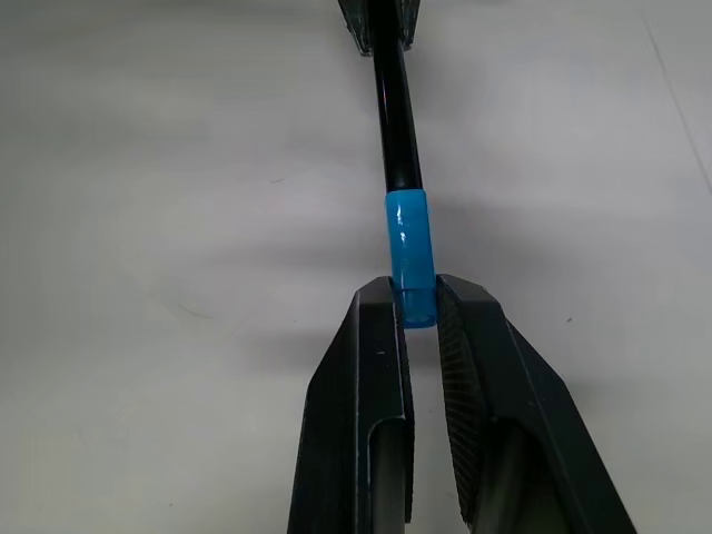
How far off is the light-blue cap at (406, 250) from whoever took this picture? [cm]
9.9 centimeters or so.
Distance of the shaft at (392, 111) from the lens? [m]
The shaft at (392, 111) sits about 0.110 meters away.
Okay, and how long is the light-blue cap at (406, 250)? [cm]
3.2 centimeters or so.
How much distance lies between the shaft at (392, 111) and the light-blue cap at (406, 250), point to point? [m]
roughly 0.037 meters
